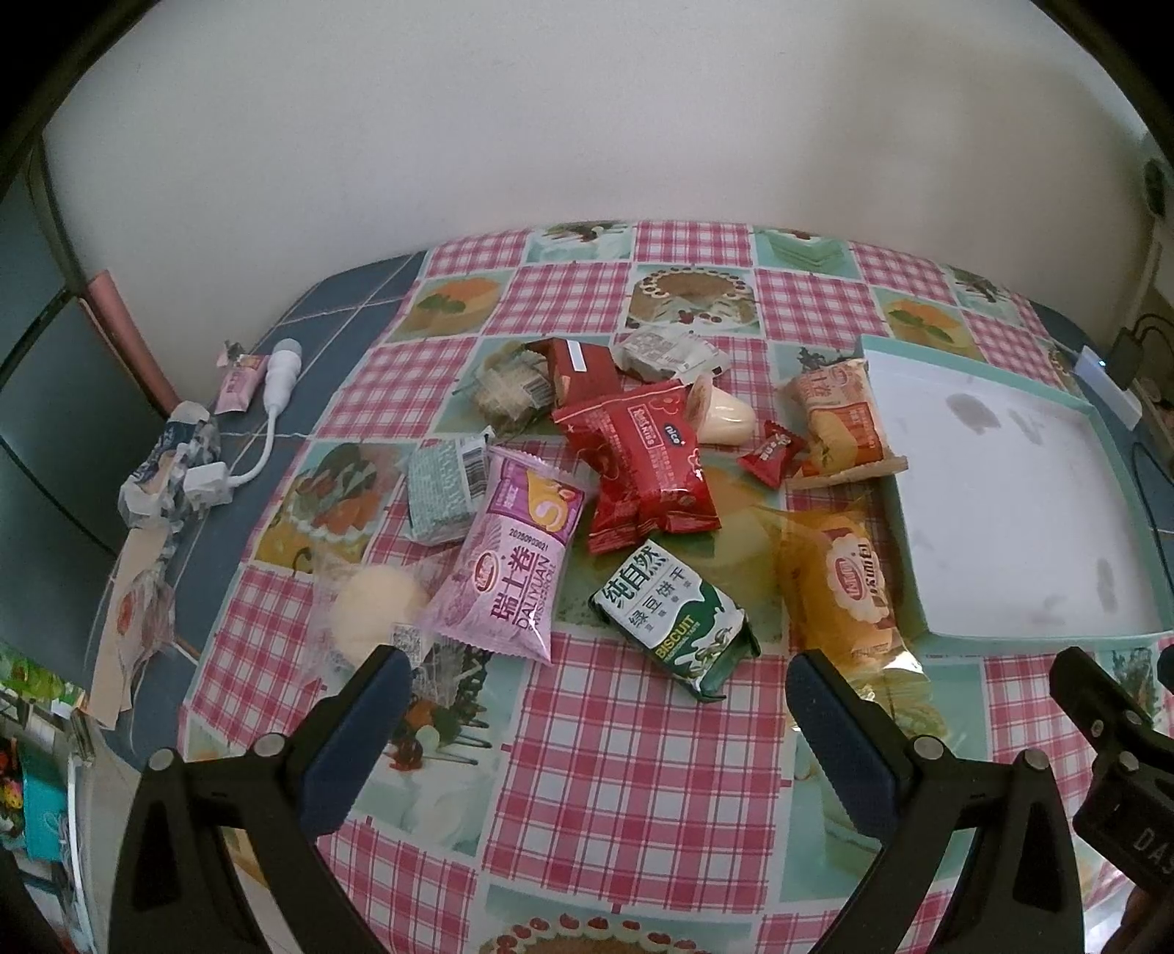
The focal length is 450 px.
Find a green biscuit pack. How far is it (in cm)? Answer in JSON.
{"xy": [687, 624], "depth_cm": 19.0}
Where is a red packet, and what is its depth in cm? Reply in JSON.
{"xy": [776, 452], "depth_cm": 24.9}
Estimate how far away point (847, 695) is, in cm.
7.7
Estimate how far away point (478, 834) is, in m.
0.16
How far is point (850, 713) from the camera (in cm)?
7.2
